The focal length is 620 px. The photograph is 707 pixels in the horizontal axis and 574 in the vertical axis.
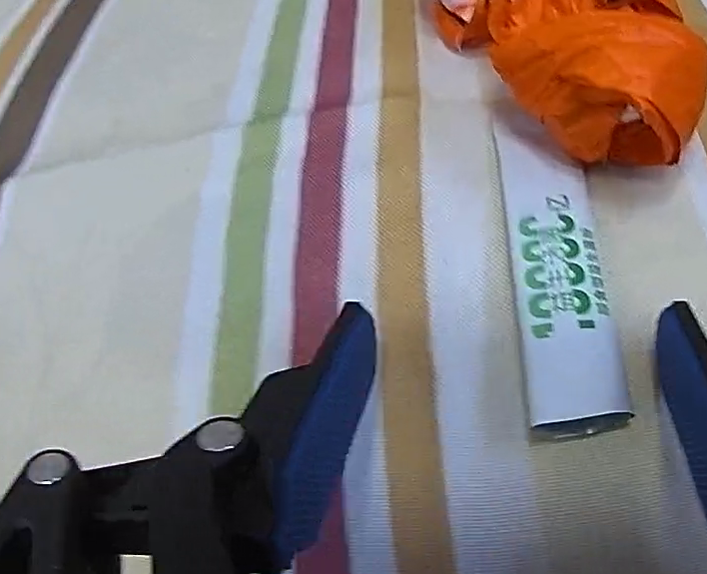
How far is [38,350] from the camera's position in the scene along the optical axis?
160mm

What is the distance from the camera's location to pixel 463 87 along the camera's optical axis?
171 millimetres

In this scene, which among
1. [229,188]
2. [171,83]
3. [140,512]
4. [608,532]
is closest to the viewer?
[140,512]

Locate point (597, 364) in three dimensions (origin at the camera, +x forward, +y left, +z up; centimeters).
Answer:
(11.2, -4.6, -1.6)

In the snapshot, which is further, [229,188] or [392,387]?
[229,188]

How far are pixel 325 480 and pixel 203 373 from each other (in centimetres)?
5.8

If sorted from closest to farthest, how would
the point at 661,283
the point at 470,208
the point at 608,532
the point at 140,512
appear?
the point at 140,512 < the point at 608,532 < the point at 661,283 < the point at 470,208

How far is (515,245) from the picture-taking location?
5.23 inches

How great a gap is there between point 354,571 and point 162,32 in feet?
0.669

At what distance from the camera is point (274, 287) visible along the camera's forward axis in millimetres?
152

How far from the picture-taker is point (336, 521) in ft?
0.397

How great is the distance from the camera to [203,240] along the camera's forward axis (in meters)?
0.165

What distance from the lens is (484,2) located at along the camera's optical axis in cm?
15.8

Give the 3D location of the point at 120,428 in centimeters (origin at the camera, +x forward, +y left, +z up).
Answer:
(14.3, 5.9, -3.6)

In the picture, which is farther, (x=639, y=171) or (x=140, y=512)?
(x=639, y=171)

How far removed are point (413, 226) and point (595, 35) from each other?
0.063 m

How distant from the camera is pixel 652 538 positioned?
10.2cm

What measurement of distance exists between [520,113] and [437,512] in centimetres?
10.6

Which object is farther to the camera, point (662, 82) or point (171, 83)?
point (171, 83)

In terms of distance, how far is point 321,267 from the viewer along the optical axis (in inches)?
5.98

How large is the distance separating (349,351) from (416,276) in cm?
3.6

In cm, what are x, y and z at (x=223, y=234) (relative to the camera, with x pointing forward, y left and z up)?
(16.4, 3.5, 1.3)

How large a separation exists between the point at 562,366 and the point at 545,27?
0.075 meters
